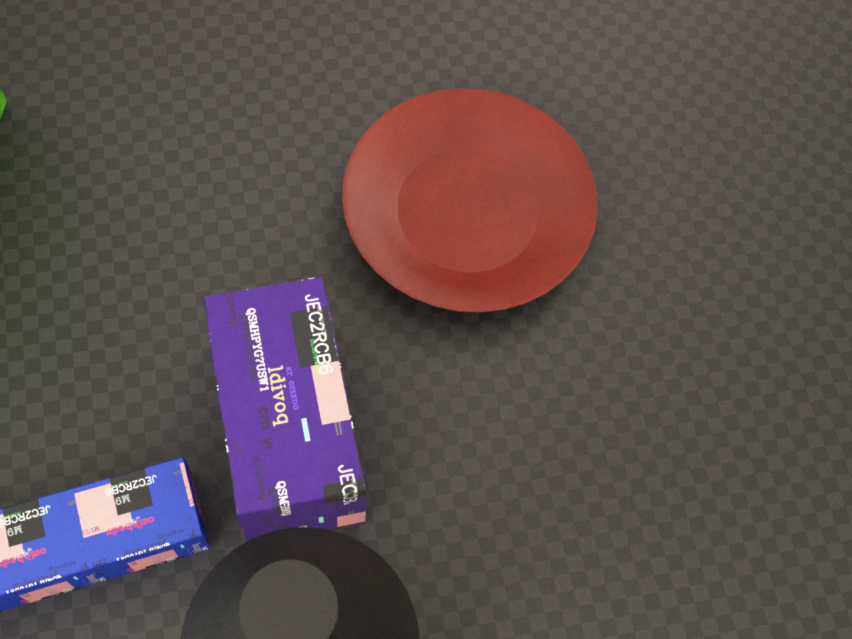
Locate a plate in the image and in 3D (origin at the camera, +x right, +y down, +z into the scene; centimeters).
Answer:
(469,199), at (2.9, -8.0, 76.1)

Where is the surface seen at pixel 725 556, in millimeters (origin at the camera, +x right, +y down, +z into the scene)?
(178, 141, 677)

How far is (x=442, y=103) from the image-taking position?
77.3cm

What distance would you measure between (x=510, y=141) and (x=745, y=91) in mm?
180

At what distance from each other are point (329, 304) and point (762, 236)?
0.965 ft

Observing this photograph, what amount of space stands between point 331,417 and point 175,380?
131 millimetres

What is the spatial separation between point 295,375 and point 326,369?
0.017 m

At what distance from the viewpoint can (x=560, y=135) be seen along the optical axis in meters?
0.765

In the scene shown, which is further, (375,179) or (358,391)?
(375,179)

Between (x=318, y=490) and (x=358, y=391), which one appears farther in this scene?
(x=358, y=391)

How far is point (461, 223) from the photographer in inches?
29.66

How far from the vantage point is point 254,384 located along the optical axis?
0.629 meters

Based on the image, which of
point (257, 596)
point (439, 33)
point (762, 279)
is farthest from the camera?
point (439, 33)

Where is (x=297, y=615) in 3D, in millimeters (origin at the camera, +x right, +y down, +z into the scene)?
(-39, 90, 346)

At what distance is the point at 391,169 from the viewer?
29.97 inches

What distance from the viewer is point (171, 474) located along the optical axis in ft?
2.106

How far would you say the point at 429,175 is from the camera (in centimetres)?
76.7

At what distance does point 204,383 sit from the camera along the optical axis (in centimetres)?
70.3
